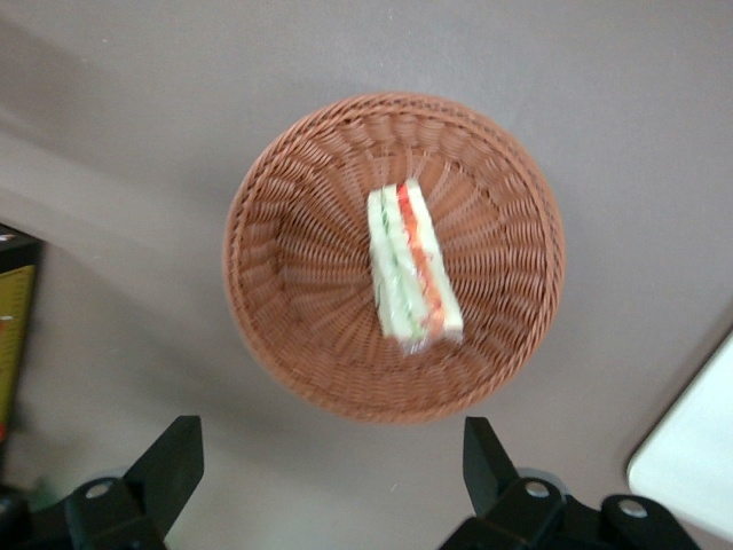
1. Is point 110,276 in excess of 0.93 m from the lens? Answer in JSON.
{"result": false}
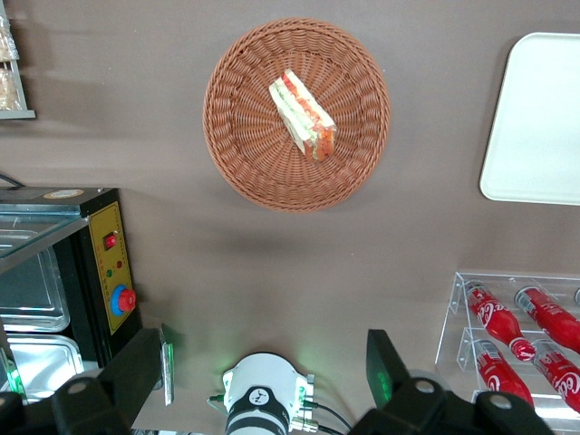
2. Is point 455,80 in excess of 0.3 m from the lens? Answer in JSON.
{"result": true}
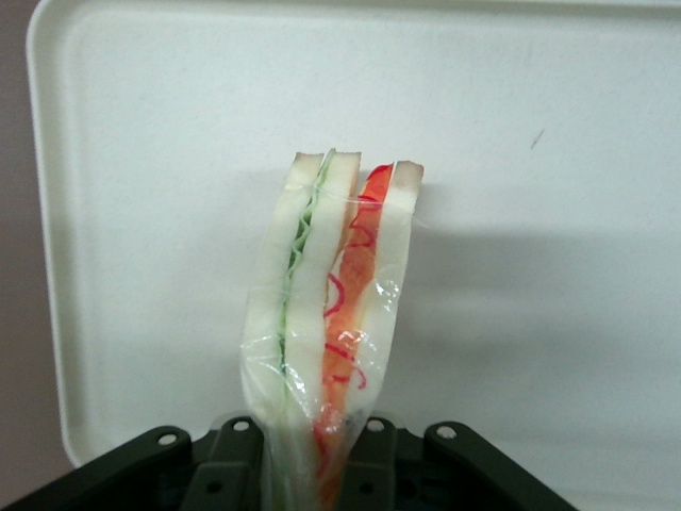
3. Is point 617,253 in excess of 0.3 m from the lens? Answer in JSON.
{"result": false}
